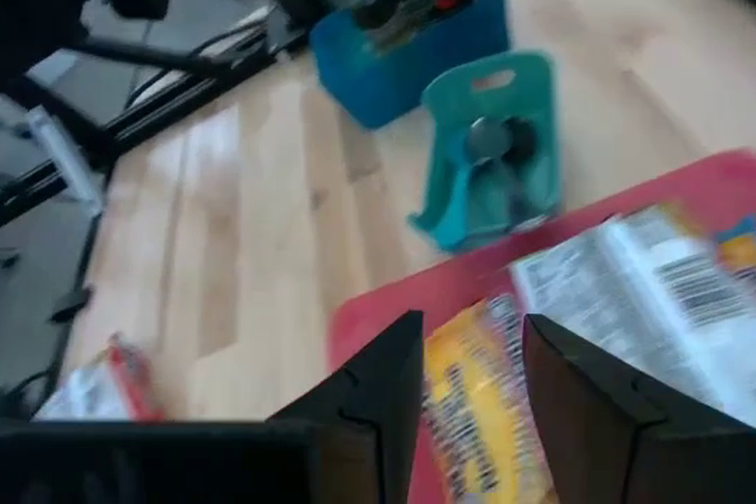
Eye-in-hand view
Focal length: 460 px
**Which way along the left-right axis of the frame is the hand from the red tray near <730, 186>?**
left

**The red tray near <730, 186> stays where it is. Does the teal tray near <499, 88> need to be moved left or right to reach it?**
right

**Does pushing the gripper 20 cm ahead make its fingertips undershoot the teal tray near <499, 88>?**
yes

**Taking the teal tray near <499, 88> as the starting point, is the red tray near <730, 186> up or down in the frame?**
down

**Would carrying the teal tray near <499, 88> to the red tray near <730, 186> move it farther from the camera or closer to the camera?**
closer

